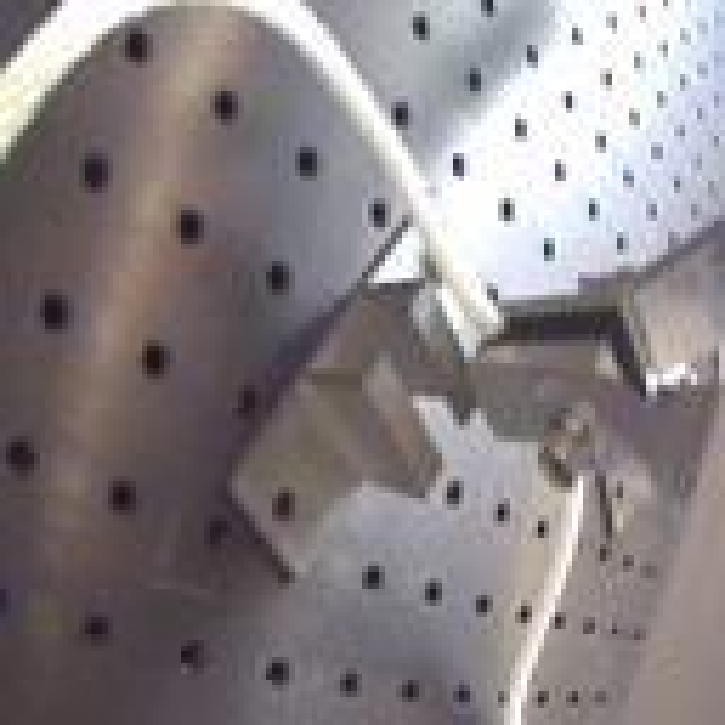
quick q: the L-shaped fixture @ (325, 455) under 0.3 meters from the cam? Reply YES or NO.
YES
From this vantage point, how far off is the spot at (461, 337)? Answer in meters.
0.169 meters
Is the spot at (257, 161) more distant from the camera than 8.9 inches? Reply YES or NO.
NO
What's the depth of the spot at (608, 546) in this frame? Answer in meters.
0.243 meters
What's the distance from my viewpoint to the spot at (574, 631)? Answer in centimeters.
23.0 centimeters
